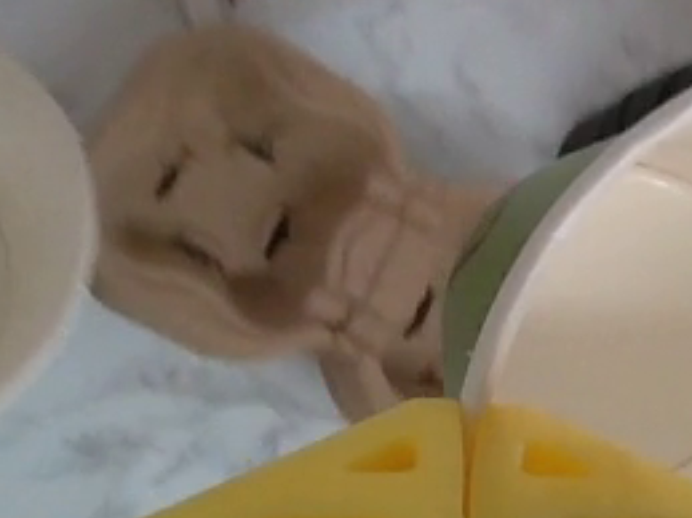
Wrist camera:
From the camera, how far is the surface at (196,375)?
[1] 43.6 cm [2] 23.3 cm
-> [1]
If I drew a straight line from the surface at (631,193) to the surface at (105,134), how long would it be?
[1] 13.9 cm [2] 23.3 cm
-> [2]
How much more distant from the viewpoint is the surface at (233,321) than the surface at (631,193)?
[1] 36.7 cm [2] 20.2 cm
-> [2]
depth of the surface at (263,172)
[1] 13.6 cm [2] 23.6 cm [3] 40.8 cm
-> [3]
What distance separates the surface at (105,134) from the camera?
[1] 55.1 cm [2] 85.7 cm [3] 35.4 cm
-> [3]
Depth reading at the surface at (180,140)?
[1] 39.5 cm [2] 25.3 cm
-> [1]
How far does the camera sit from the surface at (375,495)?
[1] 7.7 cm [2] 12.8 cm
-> [1]
